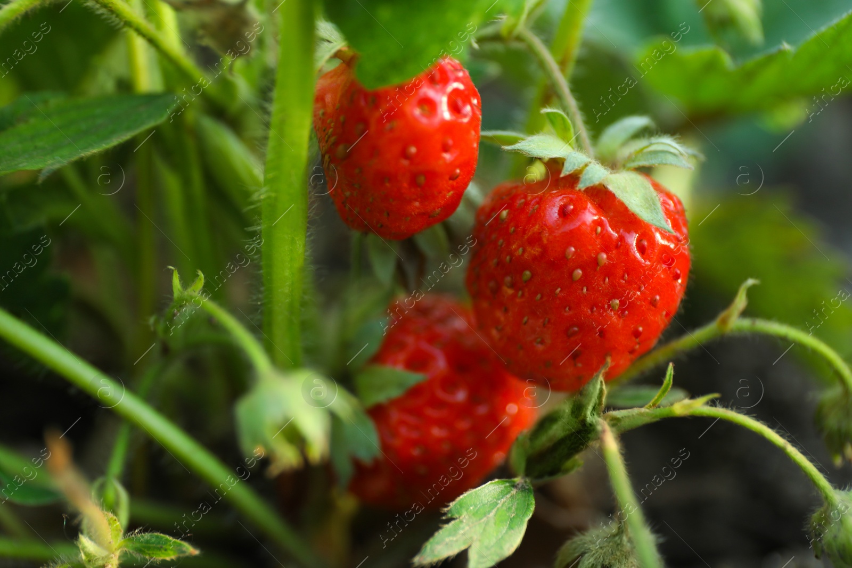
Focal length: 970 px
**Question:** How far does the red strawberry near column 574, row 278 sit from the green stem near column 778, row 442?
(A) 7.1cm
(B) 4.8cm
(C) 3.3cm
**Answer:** C

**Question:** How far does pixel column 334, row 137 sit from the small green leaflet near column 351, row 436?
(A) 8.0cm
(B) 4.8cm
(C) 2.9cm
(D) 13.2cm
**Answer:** B

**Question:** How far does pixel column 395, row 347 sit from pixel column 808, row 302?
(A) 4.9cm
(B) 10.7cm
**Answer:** B

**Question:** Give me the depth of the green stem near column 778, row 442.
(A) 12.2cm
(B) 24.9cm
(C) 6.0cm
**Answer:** A

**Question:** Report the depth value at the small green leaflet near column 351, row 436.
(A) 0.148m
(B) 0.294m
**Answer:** A

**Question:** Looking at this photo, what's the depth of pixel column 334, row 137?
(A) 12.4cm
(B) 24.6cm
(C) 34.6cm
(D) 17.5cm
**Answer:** A

